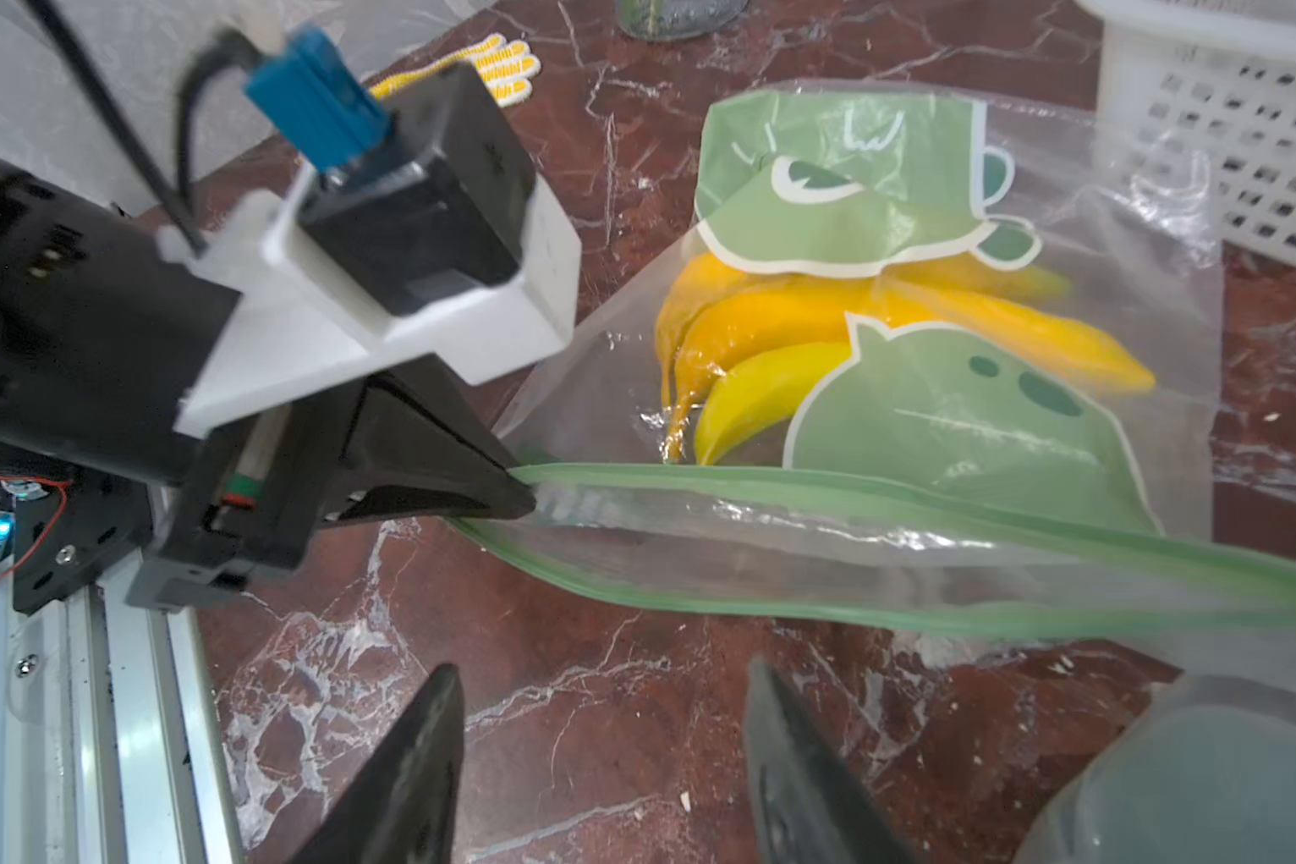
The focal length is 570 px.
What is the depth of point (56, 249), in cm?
12.7
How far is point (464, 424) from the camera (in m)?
0.182
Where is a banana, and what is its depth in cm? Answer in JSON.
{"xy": [767, 385], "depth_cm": 23.1}
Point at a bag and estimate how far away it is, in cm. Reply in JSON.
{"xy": [892, 318], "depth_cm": 21.5}
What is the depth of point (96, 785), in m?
0.247
